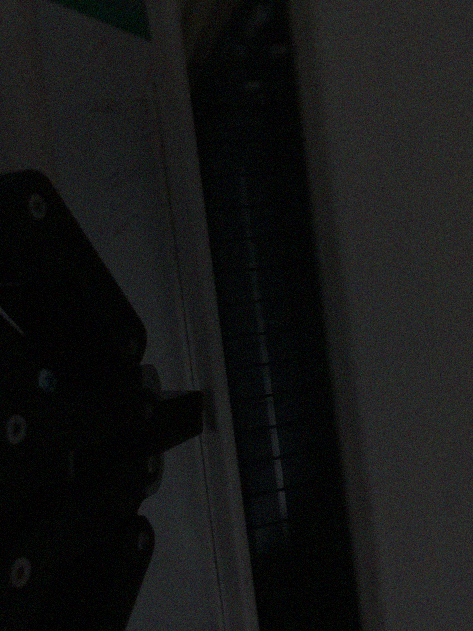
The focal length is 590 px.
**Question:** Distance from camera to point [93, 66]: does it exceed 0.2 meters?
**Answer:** yes

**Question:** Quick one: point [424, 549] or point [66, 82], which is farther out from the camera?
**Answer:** point [66, 82]

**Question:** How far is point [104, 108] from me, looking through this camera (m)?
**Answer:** 0.463 meters

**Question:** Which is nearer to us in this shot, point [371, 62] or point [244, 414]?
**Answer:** point [371, 62]

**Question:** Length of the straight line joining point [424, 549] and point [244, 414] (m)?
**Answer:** 0.284 meters

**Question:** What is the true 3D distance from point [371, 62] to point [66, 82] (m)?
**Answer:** 0.328 meters

